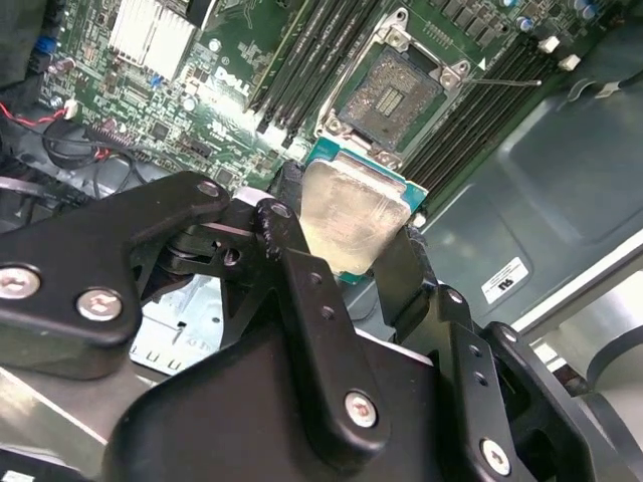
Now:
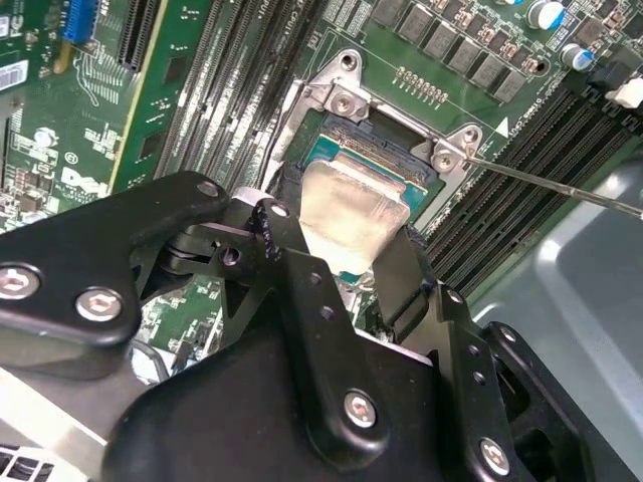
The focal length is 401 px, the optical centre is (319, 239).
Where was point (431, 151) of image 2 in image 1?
[441, 73]
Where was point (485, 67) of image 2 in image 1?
[475, 25]
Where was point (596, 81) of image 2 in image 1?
[532, 36]
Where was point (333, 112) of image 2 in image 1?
[388, 44]
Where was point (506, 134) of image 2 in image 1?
[484, 68]
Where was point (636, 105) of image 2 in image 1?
[551, 51]
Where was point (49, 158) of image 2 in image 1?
[211, 60]
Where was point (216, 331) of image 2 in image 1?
hidden
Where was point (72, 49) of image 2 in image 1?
out of view
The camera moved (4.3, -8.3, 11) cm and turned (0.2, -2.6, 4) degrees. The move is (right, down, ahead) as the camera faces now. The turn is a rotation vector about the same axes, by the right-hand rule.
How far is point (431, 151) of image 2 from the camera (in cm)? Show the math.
Match in image 1: (441, 73)
Lens distortion: small
With the camera's turn undone = (441, 73) rotated by (-0.2, 2.6, -4) degrees = (449, 63)
Parallax in y = 63 − 151 = -88 px
Pixels from centre = 63 − 239 = -176 px
Depth = (focal length × move down − pixels from centre × move ahead) / parallax = (401 × (-8.3) − (-176) × 11) / (-88) = (-3328.3 − (-1936)) / (-88) = -1392.3 / (-88) = 15.8 cm
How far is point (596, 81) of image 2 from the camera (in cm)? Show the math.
Match in image 1: (532, 36)
Lens distortion: small
With the camera's turn undone = (532, 36) rotated by (-0.2, 2.6, -4) degrees = (540, 17)
Parallax in y = 17 − 81 = -64 px
Pixels from centre = 17 − 239 = -222 px
Depth = (focal length × move down − pixels from centre × move ahead) / parallax = (401 × (-8.3) − (-222) × 11) / (-64) = (-3328.3 − (-2442)) / (-64) = -886.3 / (-64) = 13.8 cm
